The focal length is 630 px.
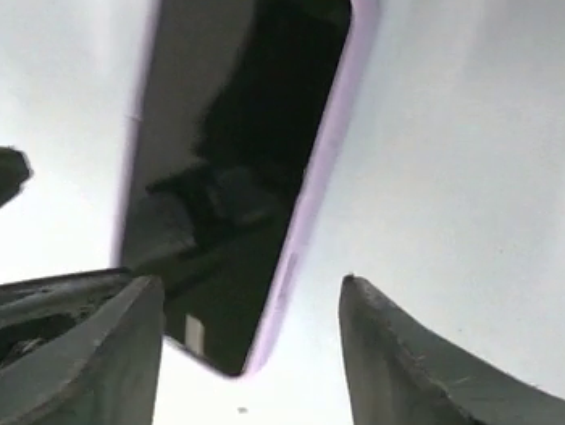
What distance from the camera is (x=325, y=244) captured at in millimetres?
210

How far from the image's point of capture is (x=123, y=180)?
0.800 ft

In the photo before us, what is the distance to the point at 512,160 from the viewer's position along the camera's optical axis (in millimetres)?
172

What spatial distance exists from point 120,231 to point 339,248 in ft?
0.314

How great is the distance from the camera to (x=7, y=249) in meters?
0.301

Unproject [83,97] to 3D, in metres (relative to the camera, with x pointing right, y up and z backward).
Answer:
(-0.080, 0.046, -0.248)

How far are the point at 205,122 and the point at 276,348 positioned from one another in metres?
0.087

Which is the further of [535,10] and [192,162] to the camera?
[192,162]

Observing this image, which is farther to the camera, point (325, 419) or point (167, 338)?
point (167, 338)

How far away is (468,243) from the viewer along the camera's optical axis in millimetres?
184

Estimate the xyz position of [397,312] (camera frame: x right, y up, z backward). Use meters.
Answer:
(0.021, -0.018, -0.116)

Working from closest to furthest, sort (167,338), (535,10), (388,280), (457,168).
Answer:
(535,10) → (457,168) → (388,280) → (167,338)

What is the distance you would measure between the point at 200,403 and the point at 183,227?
0.081 meters

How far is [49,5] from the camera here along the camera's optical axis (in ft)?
0.802

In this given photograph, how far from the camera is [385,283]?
20.2cm

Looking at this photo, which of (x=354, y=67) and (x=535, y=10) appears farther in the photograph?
(x=354, y=67)

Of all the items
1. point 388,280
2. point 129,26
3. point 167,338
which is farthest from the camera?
point 167,338

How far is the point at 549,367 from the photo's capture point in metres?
0.184

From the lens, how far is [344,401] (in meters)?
0.225

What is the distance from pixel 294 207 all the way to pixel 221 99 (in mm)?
42

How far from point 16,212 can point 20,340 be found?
0.601 ft

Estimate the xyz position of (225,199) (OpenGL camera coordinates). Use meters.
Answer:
(-0.020, 0.005, -0.218)

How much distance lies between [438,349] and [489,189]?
0.298 ft
